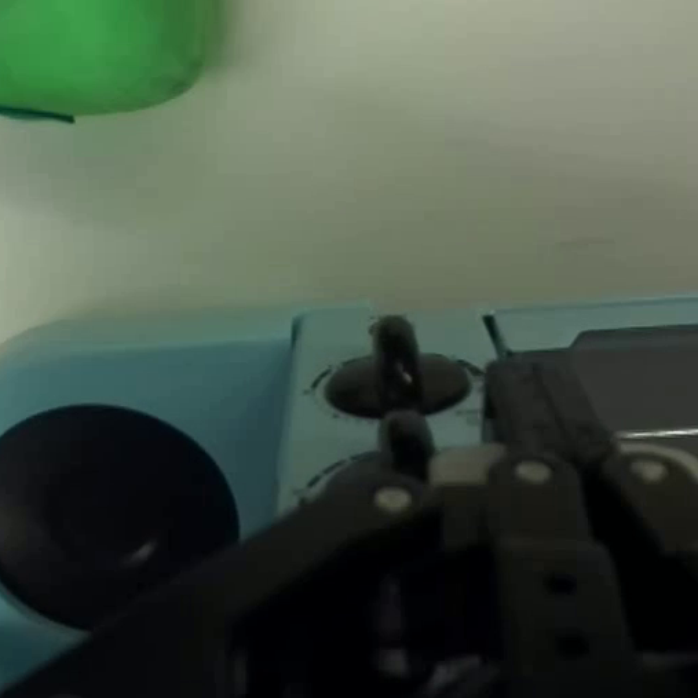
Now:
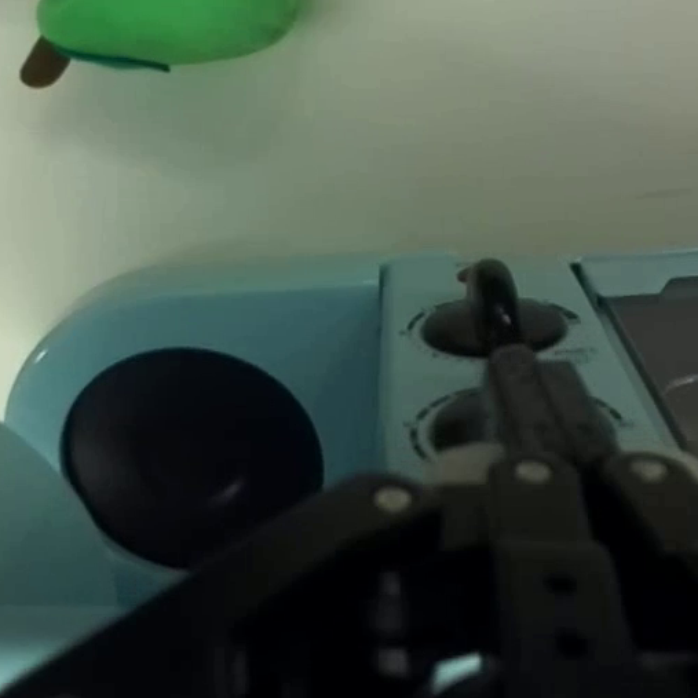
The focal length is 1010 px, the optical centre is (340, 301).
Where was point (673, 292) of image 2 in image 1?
[583, 346]
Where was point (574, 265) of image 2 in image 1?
[487, 317]
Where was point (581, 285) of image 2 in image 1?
[492, 339]
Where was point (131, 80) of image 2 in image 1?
[36, 131]
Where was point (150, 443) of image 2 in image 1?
[60, 503]
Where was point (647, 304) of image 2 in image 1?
[557, 359]
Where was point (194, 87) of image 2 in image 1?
[105, 137]
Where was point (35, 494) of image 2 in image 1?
out of view
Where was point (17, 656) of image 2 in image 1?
out of view
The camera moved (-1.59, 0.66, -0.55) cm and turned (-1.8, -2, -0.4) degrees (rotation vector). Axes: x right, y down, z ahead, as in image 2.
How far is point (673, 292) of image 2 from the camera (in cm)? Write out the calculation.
In image 1: (583, 346)
Lens distortion: small
Corrected for the turn = (583, 346) rotated by (1.8, 2, 0.4) degrees = (620, 316)
Shift in x = 620 - 673 = -53 px
Pixels from centre = 620 - 340 = 280 px
Depth = (focal length * move right - pixels from centre * move ahead) / shift = (1010 * (-1.59) - 280 * (-0.55)) / (-53) = (-1605.9 - (-154)) / (-53) = -1451.9 / (-53) = 27.4 cm
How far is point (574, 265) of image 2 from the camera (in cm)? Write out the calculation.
In image 1: (487, 317)
Lens distortion: small
Corrected for the turn = (487, 317) rotated by (1.8, 2, 0.4) degrees = (523, 286)
Shift in x = 523 - 574 = -51 px
Pixels from centre = 523 - 340 = 183 px
Depth = (focal length * move right - pixels from centre * move ahead) / shift = (1010 * (-1.59) - 183 * (-0.55)) / (-51) = (-1605.9 - (-100.65)) / (-51) = -1505.25 / (-51) = 29.5 cm
